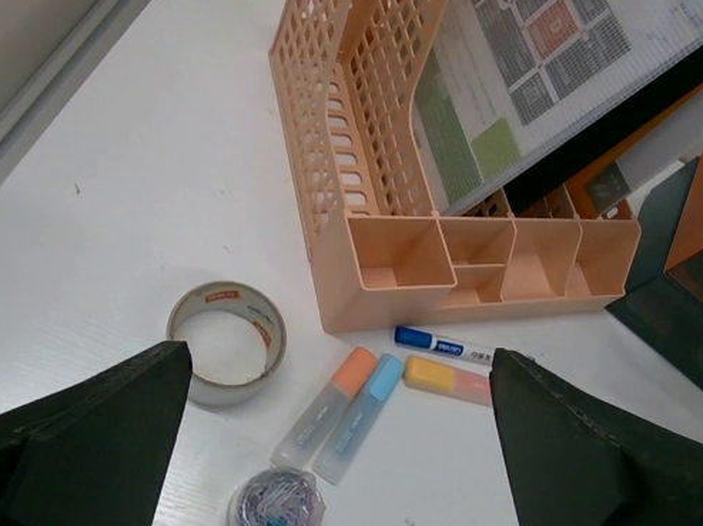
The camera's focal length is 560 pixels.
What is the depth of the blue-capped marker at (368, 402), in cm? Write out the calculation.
True size ≈ 11.3 cm
Opposite edges: (323, 478), (395, 358)
Apparent size = √((395 − 323)² + (478 − 358)²) = 140 px
Depth = focal length × true size ÷ apparent size = 560 × 11.3 ÷ 140 = 45.2 cm
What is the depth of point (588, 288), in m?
0.619
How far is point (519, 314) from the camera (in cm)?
55.2
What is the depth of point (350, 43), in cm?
59.1
